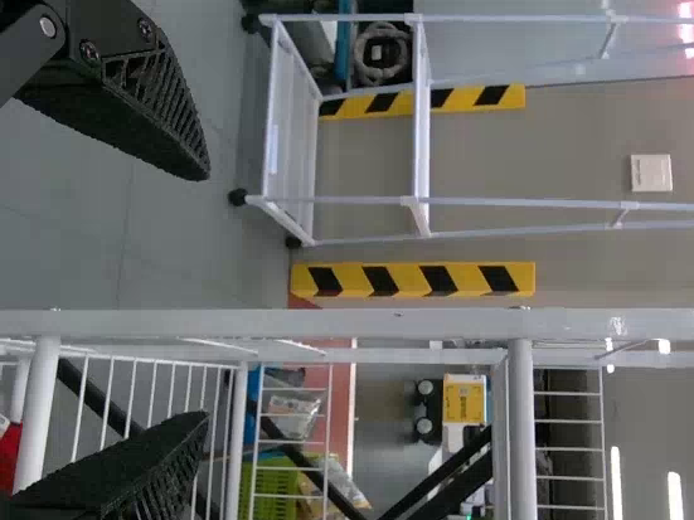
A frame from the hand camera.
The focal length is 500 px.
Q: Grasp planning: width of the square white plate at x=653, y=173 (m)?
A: ~0.130 meters
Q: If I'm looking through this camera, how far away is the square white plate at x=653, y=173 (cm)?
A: ~151.7 centimeters
